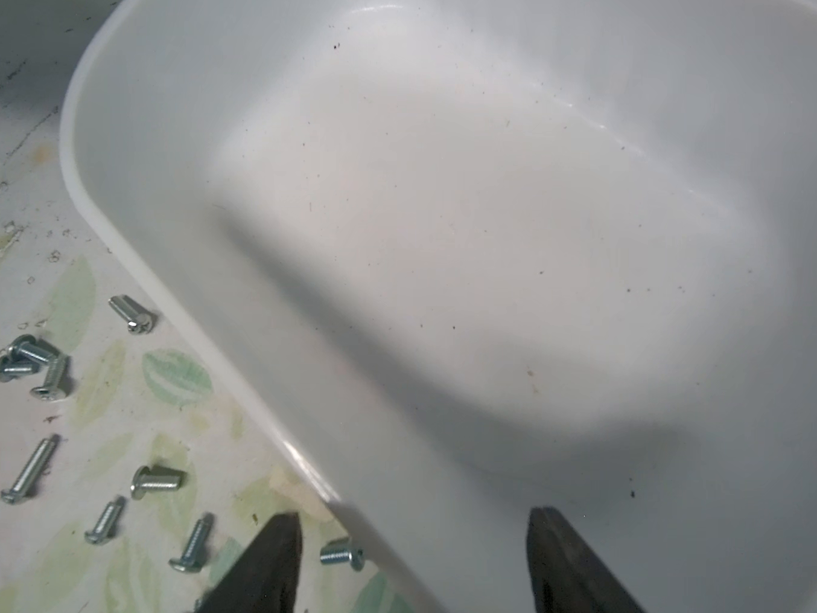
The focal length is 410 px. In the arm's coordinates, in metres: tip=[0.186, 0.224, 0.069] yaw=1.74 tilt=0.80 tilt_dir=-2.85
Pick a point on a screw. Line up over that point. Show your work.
Screw: at (12, 494)
Where the gripper would land: (422, 495)
Gap right in the image ≈ -0.164 m
Gap up in the image ≈ -0.002 m
Image right, in the arm's axes = (cos(yaw), sin(yaw)) = (cos(1.74), sin(1.74)) = (-0.168, 0.986)
Image up, in the arm's axes = (-sin(yaw), cos(yaw)) = (-0.986, -0.168)
Move = gap right × image right + gap up × image up = -0.164 × (-0.168, 0.986) + (-0.002) × (-0.986, -0.168) = (0.030, -0.161) m
Target = tip + move = (0.186, 0.224) + (0.030, -0.161) = (0.216, 0.063) m
Distance to move = √(0.030² + (-0.161)²) = 0.164 m
Lined up to begin with (within 0.02 m)? 0.164 ≥ 0.02, so no
